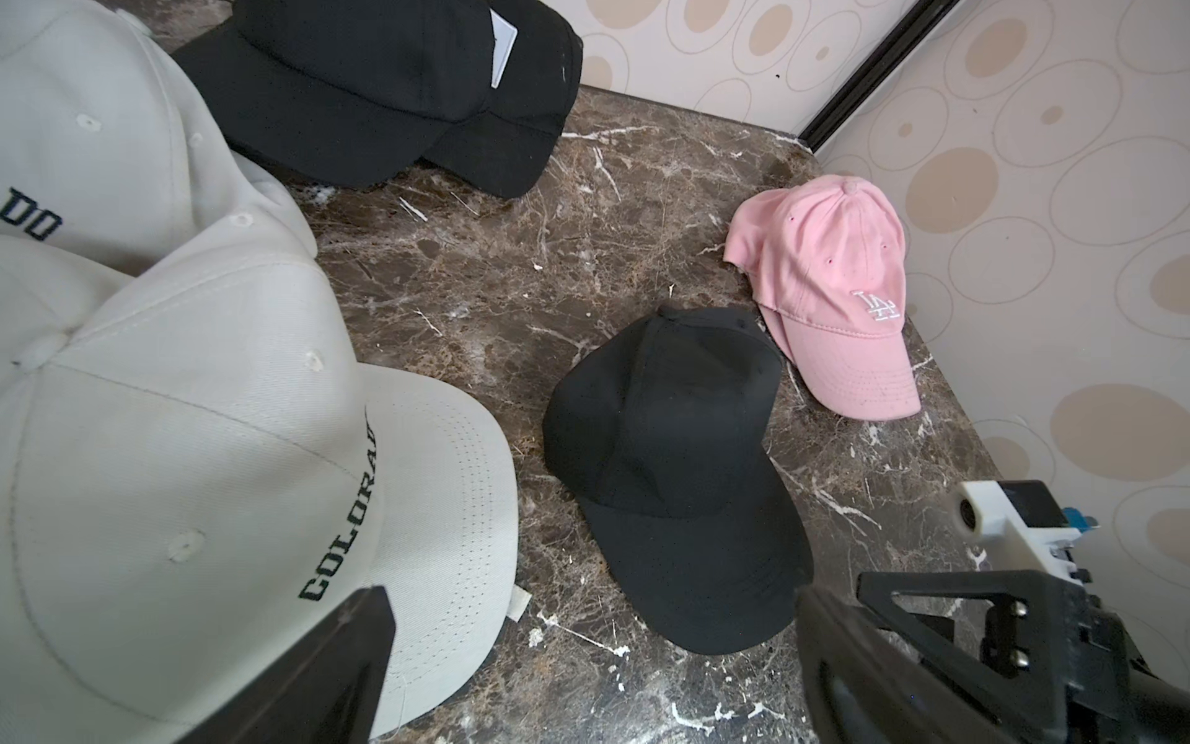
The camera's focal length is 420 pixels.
width of the pink cap near x=815, y=239 less than 9 cm? Return a boolean.
false

i need to know: does the pink cap near x=815, y=239 go farther from the camera or closer to the camera when it's moved to the close black cap near x=659, y=411?
closer

Relative to the camera, is the pink cap near x=815, y=239 closer or farther than the white brim near x=444, y=566?
farther

Seen from the wrist camera, is moving the white brim near x=444, y=566 toward the pink cap near x=815, y=239 a move to the right or to the left?
right

